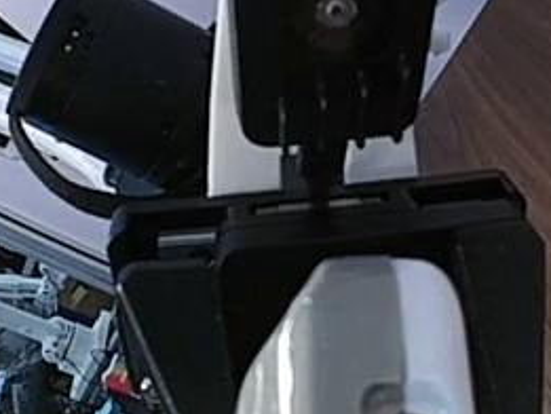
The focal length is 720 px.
Input: How far does the camera sit from the spot at pixel (427, 87)?
Output: 0.699 meters.
Input: How far does the camera sit from the spot at pixel (231, 136)?
Output: 0.175 meters.
Input: How far does the camera sit from the spot at pixel (112, 45)?
Output: 0.206 meters.
